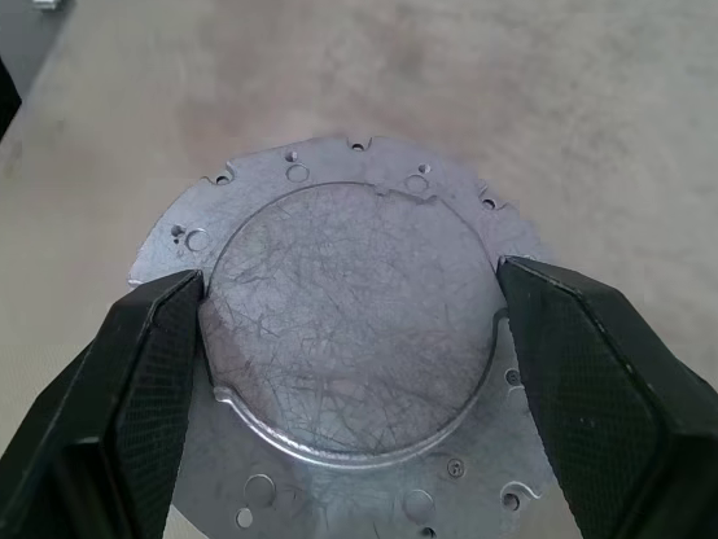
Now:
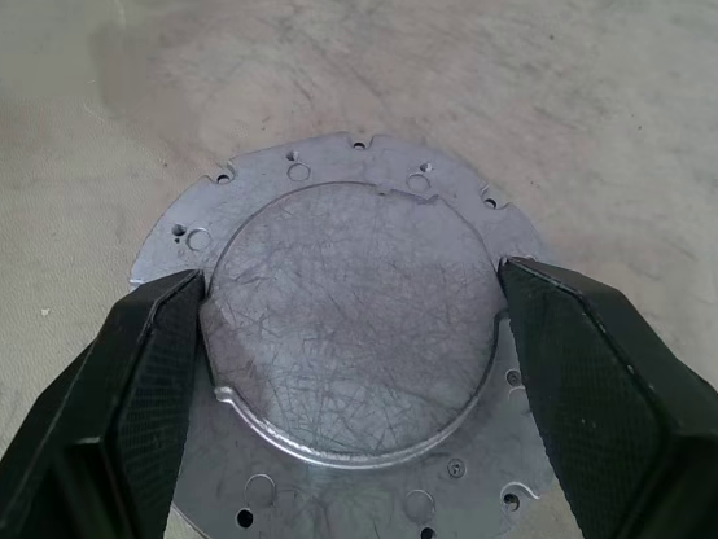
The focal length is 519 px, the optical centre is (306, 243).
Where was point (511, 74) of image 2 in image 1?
[537, 118]
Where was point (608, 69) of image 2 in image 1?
[630, 113]
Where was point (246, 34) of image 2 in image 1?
[294, 84]
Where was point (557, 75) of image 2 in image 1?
[582, 119]
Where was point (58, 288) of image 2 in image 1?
hidden
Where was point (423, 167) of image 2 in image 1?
moved
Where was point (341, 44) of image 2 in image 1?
[379, 93]
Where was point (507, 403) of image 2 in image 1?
moved
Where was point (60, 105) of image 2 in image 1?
[128, 146]
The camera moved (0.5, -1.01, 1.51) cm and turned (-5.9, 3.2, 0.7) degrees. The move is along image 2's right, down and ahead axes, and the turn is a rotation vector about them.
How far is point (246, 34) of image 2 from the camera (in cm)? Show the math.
Match in image 1: (294, 84)
Lens distortion: small
With the camera's turn undone = (294, 84) rotated by (5.9, -3.2, -0.7) degrees = (262, 23)
Disparity in x = 262 - 246 = 16 px
Pixels from centre = 262 - 306 = -44 px
Depth = (focal length * move right - pixels from centre * move ahead) / disparity = (519 * 0.5 - (-44) * 1.51) / 16 = (259.5 - (-66.44)) / 16 = 325.94 / 16 = 20.4 cm
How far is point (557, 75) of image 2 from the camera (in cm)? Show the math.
Match in image 1: (582, 119)
Lens distortion: small
With the camera's turn undone = (582, 119) rotated by (5.9, -3.2, -0.7) degrees = (552, 62)
Disparity in y = 62 - 75 = -13 px
Pixels from centre = 62 - 243 = -181 px
Depth = (focal length * move down - pixels from centre * move ahead) / disparity = (519 * (-1.01) - (-181) * 1.51) / (-13) = (-524.19 - (-273.31)) / (-13) = -250.88 / (-13) = 19.3 cm
